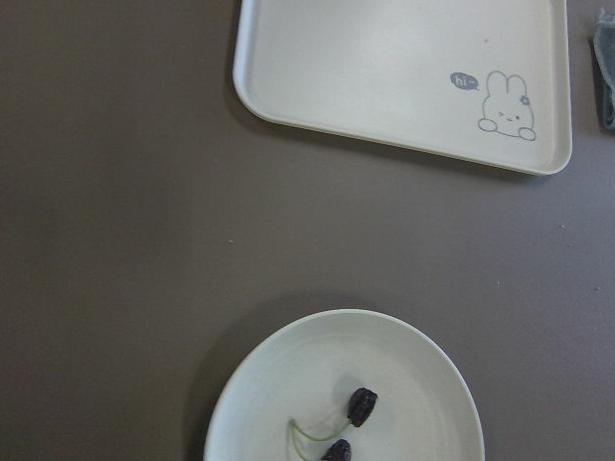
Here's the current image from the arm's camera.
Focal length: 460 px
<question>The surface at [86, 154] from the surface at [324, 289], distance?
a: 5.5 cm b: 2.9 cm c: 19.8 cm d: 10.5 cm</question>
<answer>c</answer>
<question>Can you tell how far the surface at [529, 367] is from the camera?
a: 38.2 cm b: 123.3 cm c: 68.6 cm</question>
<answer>a</answer>
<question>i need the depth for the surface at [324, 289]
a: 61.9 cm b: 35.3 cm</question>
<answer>b</answer>
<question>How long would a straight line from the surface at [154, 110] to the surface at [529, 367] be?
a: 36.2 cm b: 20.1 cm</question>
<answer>a</answer>
